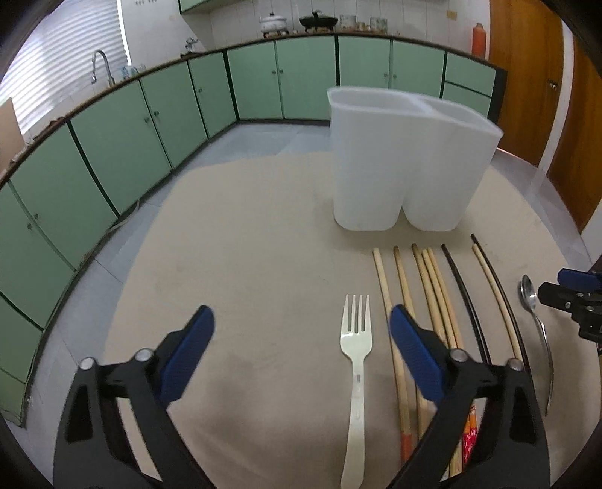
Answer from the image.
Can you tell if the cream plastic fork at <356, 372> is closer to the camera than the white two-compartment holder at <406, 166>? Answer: Yep.
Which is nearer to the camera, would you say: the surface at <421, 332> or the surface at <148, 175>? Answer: The surface at <421, 332>.
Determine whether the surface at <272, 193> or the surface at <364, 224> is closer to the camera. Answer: The surface at <364, 224>.
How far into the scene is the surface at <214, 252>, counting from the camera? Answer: Approximately 21.8 cm.
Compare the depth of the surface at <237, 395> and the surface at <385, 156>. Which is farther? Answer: The surface at <385, 156>.
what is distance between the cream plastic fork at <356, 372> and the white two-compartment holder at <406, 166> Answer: Approximately 15.7 cm.
